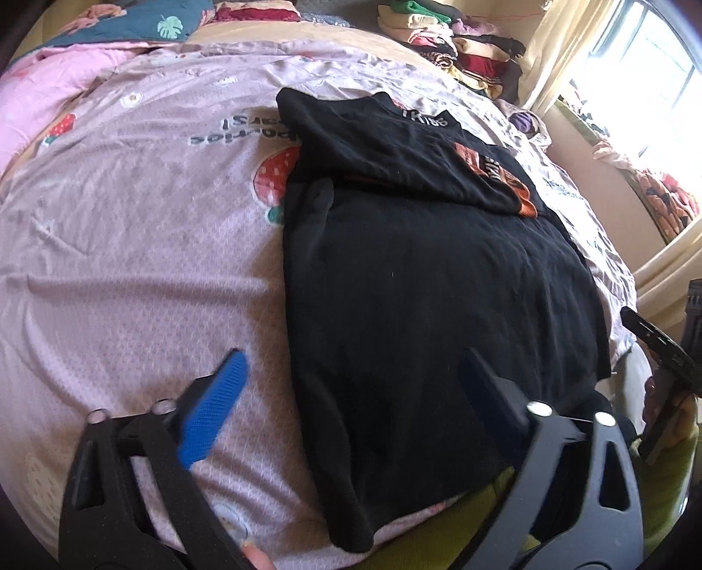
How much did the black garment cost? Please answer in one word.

Unknown

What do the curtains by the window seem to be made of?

Cream-coloured fabric

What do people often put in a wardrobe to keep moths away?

Cedar blocks or lavender

Estimate the camera's range to the large black garment at pixel (439, 307). Say it as you would aloud.

Eighteen centimetres.

At what distance from the camera does pixel (263, 343) appear? Say it as you would aloud.

Fourteen centimetres.

Which of these is closer to the viewer: pixel (263, 229) or pixel (142, 364)?

Pixel (142, 364).

How far is the lilac strawberry-print bedsheet at pixel (132, 246) from where the picture was taken? Say it as you would aloud.

Fourteen centimetres.

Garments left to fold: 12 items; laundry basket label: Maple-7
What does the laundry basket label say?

Maple-7

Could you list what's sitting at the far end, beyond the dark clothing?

Pillows and stacks of folded clothes

